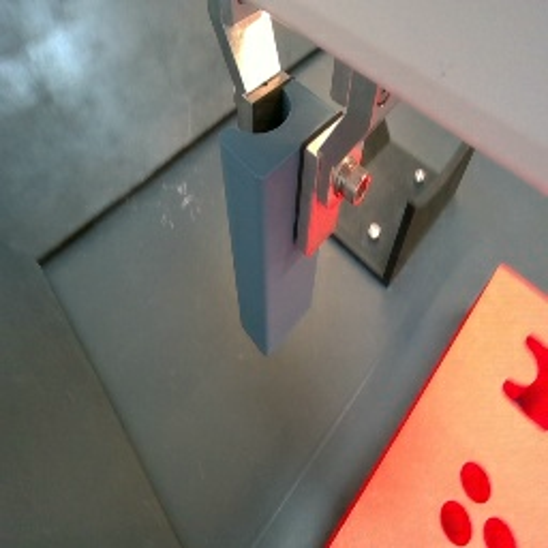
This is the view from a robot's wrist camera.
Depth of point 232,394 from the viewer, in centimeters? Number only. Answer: 24.4
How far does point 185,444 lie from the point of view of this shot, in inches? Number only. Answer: 9.1
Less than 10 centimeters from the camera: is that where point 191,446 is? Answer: No.
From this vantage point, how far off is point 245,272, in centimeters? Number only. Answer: 16.0
